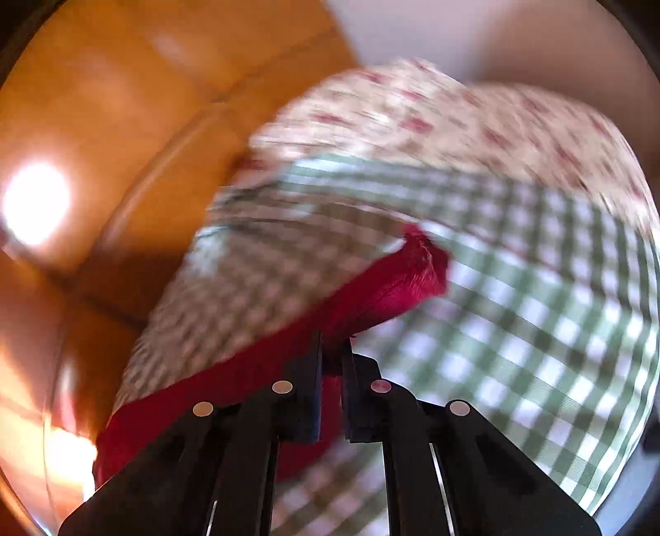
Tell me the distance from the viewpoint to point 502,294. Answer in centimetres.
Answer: 14.7 centimetres
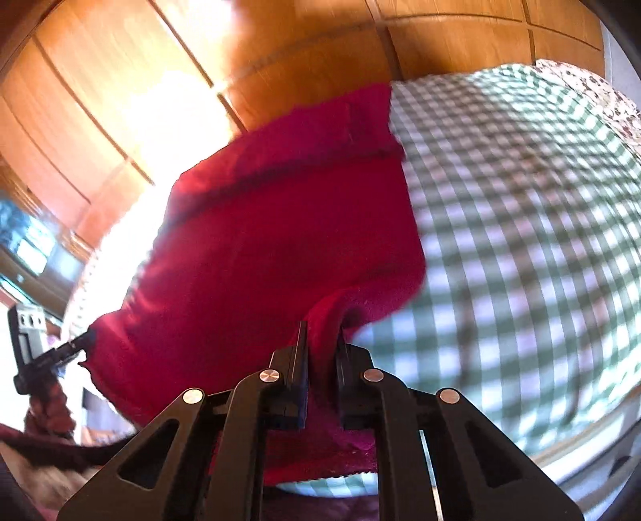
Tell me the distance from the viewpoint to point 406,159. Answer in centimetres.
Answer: 25.6 centimetres
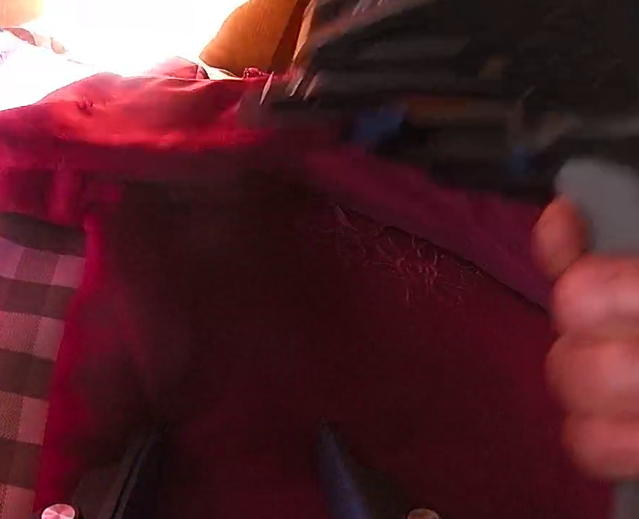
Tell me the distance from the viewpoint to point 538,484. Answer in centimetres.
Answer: 12.8 centimetres
